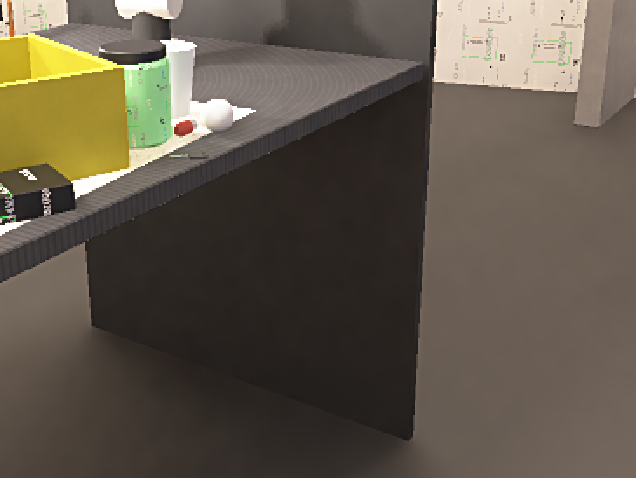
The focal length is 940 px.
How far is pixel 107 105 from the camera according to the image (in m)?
1.027

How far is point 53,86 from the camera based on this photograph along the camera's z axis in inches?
38.49

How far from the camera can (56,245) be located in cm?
90.9

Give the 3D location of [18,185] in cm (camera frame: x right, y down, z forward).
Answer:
(-30.5, -5.4, 92.7)

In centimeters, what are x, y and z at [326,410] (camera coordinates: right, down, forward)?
(1.2, 34.7, 195.4)

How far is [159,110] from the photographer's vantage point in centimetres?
113.1

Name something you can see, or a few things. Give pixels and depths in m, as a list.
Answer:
- box (21, 194): 0.908 m
- jar (143, 89): 1.107 m

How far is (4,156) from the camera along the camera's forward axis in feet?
3.172

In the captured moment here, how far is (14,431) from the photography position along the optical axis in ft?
6.036

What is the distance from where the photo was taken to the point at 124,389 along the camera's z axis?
1.997 metres

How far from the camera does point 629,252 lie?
273.6cm
